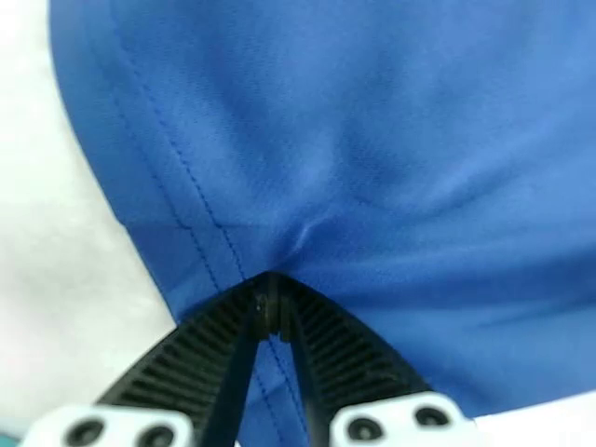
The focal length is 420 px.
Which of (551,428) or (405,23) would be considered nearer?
(405,23)

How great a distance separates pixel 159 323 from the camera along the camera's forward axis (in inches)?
4.91

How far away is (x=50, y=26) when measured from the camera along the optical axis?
0.094 m

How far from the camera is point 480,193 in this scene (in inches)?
4.41

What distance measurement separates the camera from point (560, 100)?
0.344 ft

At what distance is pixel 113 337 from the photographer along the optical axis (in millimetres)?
127

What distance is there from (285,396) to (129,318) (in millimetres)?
53

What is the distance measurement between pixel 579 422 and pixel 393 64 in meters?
0.134

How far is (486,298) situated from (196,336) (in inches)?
3.38

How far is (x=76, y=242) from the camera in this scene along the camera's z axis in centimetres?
11.4

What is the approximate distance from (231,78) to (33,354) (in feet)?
0.339

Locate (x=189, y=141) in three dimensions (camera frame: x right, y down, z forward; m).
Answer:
(-0.026, -0.020, 0.103)

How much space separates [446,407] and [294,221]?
2.22 inches

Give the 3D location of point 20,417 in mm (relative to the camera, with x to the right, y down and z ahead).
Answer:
(-92, 65, 140)

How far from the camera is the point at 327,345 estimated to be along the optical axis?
9.2cm

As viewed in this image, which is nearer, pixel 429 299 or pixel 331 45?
pixel 331 45

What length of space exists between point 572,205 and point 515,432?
0.080m

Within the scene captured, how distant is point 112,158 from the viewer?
10.3 cm

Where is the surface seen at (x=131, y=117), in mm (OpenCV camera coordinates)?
(-39, -25, 100)

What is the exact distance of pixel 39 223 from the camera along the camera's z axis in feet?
0.367
